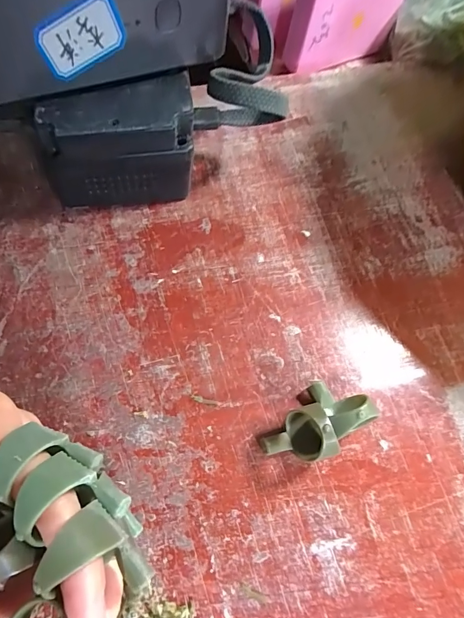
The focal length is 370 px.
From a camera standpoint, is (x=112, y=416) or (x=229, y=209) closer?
(x=112, y=416)

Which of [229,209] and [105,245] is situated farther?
[229,209]

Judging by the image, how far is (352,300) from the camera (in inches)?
8.69

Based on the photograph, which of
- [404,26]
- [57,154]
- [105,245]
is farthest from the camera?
[404,26]

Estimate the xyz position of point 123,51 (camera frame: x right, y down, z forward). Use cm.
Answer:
(-5.3, -11.6, 19.0)

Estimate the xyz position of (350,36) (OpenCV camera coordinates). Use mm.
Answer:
(77, -186, 323)

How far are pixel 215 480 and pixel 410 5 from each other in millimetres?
345

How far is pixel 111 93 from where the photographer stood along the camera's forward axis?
0.199 meters

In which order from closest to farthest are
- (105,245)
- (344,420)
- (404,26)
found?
(344,420) < (105,245) < (404,26)

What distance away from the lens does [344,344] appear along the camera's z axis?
0.680 feet

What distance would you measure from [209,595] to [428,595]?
0.305ft

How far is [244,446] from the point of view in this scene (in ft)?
0.574

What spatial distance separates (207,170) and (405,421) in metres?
0.181

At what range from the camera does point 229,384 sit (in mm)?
188

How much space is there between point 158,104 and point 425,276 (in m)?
0.167

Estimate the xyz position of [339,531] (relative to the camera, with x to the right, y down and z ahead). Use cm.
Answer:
(4.7, 10.1, 16.4)

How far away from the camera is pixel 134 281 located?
0.208 m

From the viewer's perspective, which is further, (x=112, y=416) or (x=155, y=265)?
(x=155, y=265)

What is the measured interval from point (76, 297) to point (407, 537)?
0.198 m

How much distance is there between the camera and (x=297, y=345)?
0.204 meters

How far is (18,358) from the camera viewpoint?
0.583ft

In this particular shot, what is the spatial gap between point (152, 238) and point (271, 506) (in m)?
0.157

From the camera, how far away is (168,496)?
15.9 cm
